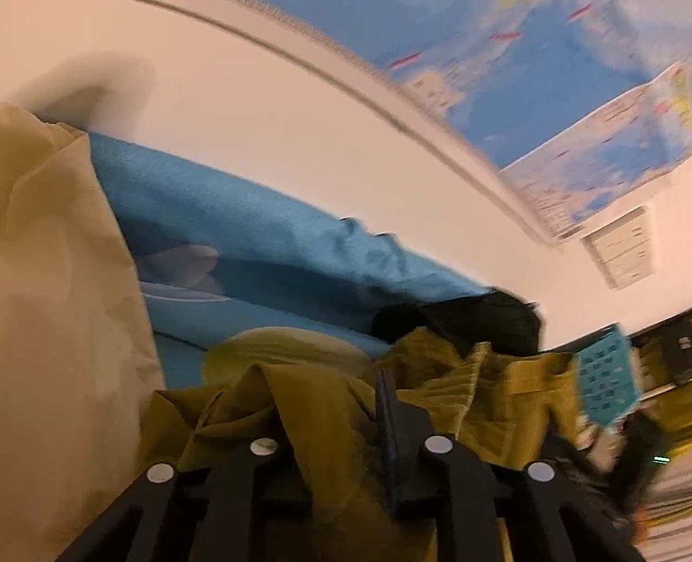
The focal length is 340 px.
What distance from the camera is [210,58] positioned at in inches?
5.16

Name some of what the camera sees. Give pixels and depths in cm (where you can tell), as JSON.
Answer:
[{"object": "teal basket", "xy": [606, 381], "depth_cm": 65.2}, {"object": "large cream cloth", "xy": [17, 277]}]

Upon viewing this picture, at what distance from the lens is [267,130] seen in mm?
180

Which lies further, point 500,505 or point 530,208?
point 530,208

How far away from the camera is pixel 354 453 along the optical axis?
3.25 inches

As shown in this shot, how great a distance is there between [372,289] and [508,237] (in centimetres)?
14.2

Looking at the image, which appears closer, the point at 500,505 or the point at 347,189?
the point at 500,505

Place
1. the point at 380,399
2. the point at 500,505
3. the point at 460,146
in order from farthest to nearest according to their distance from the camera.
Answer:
1. the point at 460,146
2. the point at 380,399
3. the point at 500,505

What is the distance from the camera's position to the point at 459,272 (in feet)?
1.174

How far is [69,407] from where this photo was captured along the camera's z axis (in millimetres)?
88

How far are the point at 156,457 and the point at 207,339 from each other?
91 mm

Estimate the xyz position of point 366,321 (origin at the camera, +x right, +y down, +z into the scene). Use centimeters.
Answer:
(2.1, 4.0, 33.7)

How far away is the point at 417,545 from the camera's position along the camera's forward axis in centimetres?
6.3

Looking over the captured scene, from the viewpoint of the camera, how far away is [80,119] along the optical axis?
13.8 cm

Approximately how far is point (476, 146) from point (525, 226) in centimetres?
12.4

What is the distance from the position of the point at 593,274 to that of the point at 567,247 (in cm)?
12.8

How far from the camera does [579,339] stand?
0.742 metres

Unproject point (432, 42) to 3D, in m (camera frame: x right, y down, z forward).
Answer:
(0.042, -0.117, 0.133)
